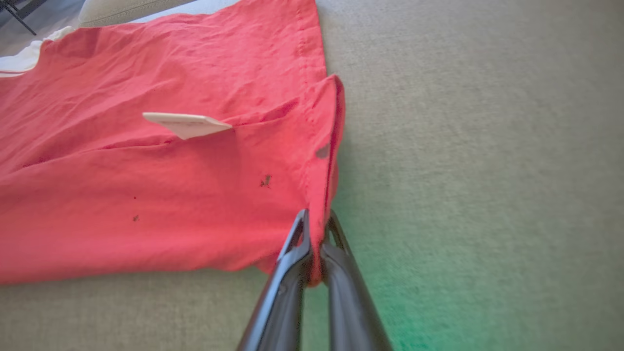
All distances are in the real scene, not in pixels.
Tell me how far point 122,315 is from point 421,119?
191 millimetres

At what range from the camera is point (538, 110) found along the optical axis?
128 mm

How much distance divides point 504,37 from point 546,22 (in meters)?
0.037

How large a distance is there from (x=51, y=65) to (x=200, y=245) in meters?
0.249

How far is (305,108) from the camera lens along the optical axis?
14.3 cm

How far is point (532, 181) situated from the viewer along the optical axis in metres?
0.114

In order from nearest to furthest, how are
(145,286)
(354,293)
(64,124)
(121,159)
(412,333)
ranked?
(354,293), (412,333), (145,286), (121,159), (64,124)

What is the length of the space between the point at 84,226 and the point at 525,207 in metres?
0.237

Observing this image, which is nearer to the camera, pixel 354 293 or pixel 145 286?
pixel 354 293

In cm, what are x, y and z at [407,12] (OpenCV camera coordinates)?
(7.4, -14.2, 18.2)

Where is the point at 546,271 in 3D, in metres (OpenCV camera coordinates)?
(0.103, 0.034, 0.101)

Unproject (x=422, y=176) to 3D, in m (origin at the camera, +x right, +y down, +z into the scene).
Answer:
(0.057, -0.010, 0.123)

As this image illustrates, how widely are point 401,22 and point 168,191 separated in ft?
0.654

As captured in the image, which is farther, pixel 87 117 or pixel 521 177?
pixel 87 117

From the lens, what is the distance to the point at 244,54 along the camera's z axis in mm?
178

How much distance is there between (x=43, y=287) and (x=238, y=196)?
0.130 metres

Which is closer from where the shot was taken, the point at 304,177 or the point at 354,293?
the point at 354,293

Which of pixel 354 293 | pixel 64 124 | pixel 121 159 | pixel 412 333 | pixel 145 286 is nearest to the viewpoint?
pixel 354 293

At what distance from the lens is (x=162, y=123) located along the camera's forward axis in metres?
0.138

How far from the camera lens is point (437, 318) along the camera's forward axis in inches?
4.03

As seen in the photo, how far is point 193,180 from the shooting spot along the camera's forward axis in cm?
13.6

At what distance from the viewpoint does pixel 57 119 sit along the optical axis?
0.581ft

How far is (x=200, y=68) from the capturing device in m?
0.174
